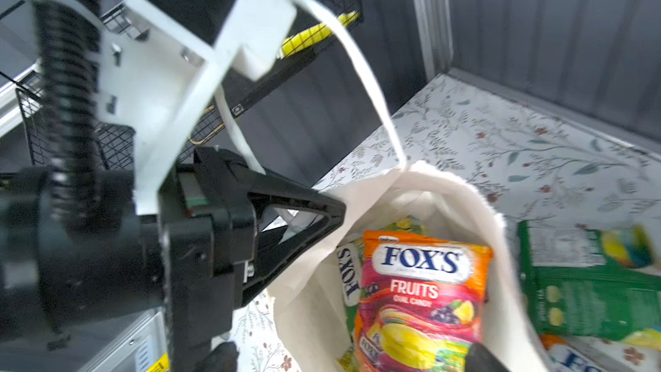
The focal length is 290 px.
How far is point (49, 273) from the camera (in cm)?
9.0
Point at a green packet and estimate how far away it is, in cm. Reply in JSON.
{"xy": [593, 288], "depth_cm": 31.8}
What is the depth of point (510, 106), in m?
0.53
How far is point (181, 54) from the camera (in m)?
0.10
